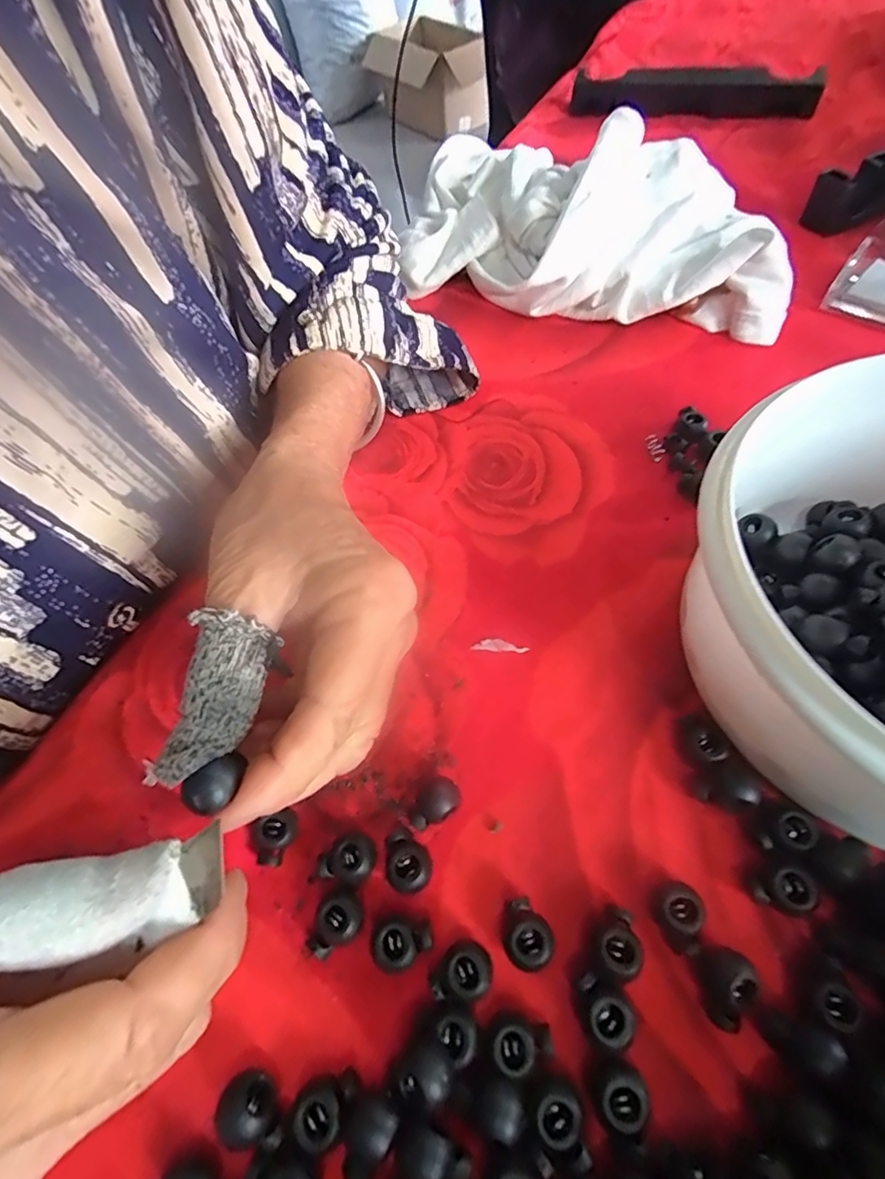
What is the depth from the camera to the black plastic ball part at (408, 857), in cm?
17.9
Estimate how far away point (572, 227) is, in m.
0.301
